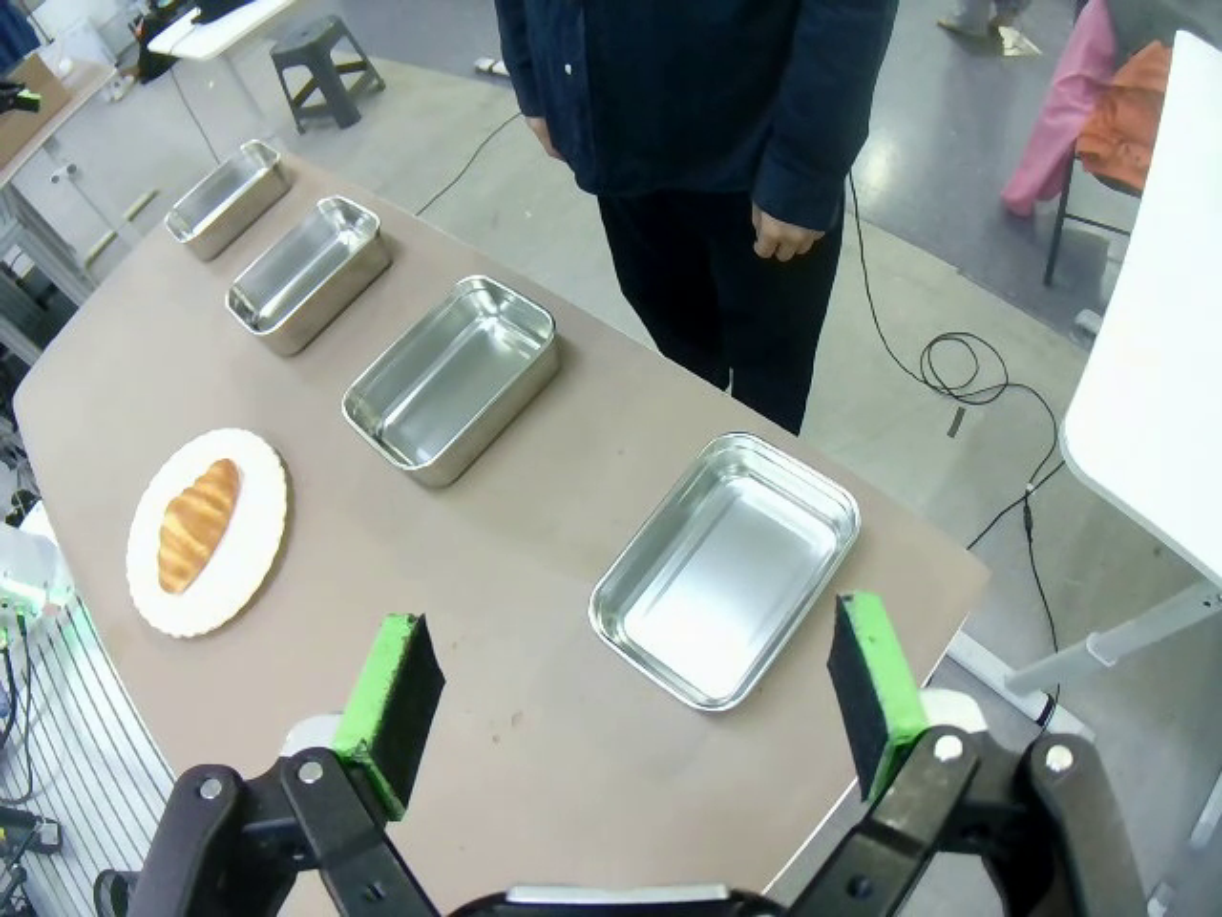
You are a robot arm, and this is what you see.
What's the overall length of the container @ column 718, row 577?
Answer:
18 cm.
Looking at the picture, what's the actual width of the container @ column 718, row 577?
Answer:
13 cm.
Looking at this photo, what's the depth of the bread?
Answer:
58 cm.
